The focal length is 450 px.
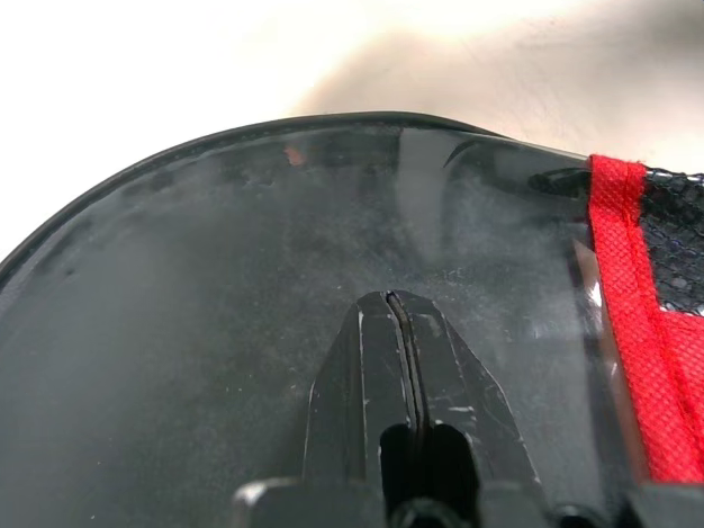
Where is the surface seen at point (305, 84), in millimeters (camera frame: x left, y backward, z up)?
(18, -174, 70)

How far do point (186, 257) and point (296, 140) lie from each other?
0.160 ft

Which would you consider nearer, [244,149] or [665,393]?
[665,393]

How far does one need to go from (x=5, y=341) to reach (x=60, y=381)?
0.068 ft

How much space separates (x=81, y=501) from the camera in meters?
0.089

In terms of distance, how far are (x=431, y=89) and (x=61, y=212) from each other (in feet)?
0.438

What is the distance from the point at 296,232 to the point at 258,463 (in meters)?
0.060

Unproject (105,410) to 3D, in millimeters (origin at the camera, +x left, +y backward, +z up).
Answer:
(56, -98, -33)

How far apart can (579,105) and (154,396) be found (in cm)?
16.8

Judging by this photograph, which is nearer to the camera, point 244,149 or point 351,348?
point 351,348

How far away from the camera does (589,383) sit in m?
0.095

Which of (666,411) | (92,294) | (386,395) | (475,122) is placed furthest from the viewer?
(475,122)

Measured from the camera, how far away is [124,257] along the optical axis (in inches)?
4.78

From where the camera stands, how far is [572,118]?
15.8 cm

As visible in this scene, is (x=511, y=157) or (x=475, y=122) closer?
(x=511, y=157)

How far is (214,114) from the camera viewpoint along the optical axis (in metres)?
0.168

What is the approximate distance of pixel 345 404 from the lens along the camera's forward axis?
6.4 centimetres

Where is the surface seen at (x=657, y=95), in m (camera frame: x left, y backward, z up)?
(-0.113, -0.163, 0.062)

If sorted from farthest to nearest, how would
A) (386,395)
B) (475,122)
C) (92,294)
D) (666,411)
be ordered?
1. (475,122)
2. (92,294)
3. (666,411)
4. (386,395)

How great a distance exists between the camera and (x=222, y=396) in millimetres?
99

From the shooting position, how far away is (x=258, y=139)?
0.138 metres

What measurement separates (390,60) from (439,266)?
10.7 centimetres

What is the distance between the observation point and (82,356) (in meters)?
0.106
